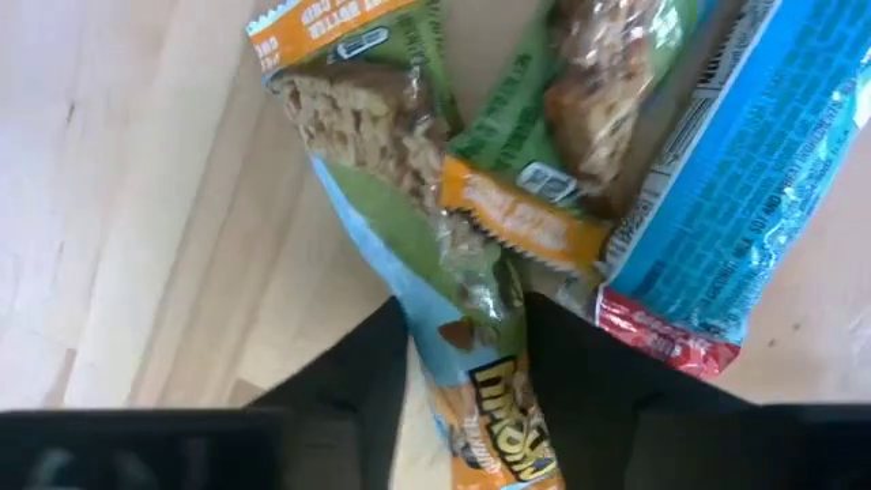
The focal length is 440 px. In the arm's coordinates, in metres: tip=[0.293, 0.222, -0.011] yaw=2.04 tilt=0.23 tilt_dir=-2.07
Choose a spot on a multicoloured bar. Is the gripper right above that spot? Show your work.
Multicoloured bar: pixel (395, 177)
Where the gripper would land: (476, 320)
Gap right in the picture: about -0.015 m
Gap up in the picture: about 0.035 m
Picture right, in the arm's axes = (cos(yaw), sin(yaw)) = (cos(2.04), sin(2.04)) = (-0.452, 0.892)
Picture up, in the arm's axes = (-sin(yaw), cos(yaw)) = (-0.892, -0.452)
Move = gap right * picture right + gap up * picture up = -0.015 * (-0.452, 0.892) + 0.035 * (-0.892, -0.452) = (-0.024, -0.029) m
Goal = tip + move = (0.293, 0.222) + (-0.024, -0.029) = (0.269, 0.193) m
Length of the move = sqrt((-0.024)^2 + (-0.029)^2) = 0.038 m
Lined up (within 0.02 m)? 0.038 >= 0.02, so no
